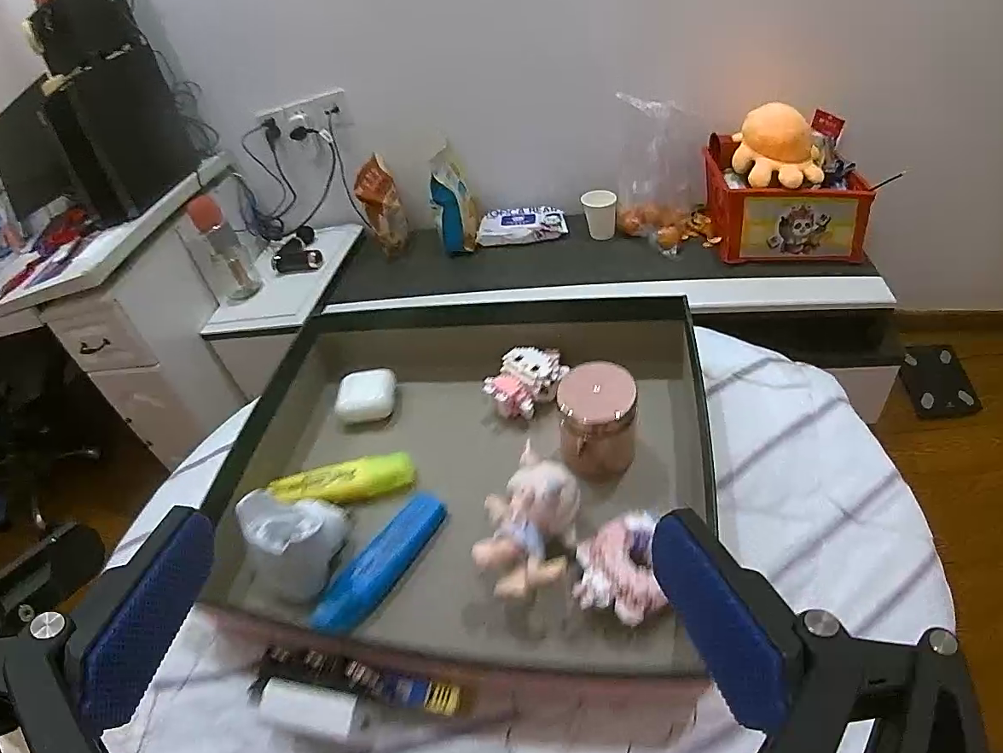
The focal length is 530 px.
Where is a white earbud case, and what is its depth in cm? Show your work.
Location: (365, 394)
Edges: (333, 404), (397, 393)
Size in the image = sqrt((397 - 333)^2 + (404 - 393)^2) = 65 px
Actual size ≈ 4.7 cm
Distance = focal length * actual size / size in the image = 530 * 4.7 / 65 = 38.3 cm
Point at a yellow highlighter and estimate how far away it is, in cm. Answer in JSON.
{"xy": [346, 478], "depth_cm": 32.5}
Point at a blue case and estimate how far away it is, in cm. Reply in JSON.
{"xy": [379, 573], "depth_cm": 27.3}
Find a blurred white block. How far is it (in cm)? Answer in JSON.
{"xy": [312, 709], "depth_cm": 20.4}
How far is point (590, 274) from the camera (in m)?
0.962
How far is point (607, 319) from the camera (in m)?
0.336
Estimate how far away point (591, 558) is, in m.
0.237
